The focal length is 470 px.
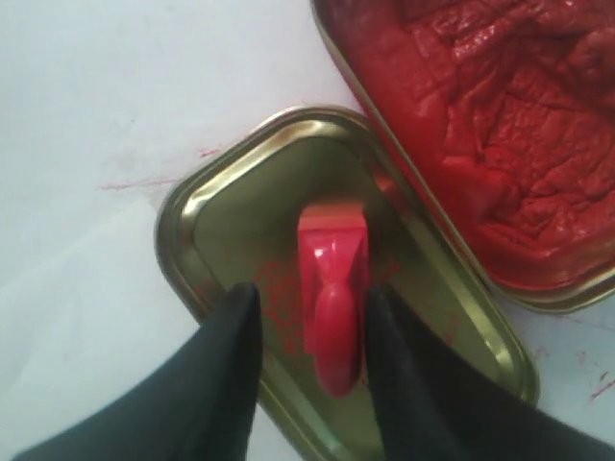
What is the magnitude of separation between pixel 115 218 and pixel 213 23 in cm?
7.2

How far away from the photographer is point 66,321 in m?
0.167

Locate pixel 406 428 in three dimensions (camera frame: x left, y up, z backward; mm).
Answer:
(-16, -35, -77)

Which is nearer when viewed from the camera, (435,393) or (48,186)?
(435,393)

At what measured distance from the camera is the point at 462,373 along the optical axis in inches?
3.05

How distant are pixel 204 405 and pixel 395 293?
0.054 meters

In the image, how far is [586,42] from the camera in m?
0.137

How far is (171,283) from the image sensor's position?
0.527 feet

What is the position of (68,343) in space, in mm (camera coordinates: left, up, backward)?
(84, -48, -169)

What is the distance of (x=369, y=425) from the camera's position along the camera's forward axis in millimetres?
169

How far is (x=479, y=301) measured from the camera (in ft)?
0.509

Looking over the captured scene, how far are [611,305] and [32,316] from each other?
0.196 meters

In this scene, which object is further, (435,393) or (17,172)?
(17,172)

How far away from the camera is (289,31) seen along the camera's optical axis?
0.148 meters

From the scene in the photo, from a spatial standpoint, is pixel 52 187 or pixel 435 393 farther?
pixel 52 187

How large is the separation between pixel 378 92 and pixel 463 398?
0.095 m

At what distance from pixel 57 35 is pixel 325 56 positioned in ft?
0.282

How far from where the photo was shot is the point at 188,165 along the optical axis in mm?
156

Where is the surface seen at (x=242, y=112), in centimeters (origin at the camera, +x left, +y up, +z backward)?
(2.0, 3.1, -15.3)

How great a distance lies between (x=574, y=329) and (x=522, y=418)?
11.1 centimetres

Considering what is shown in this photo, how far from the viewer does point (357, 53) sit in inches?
5.53
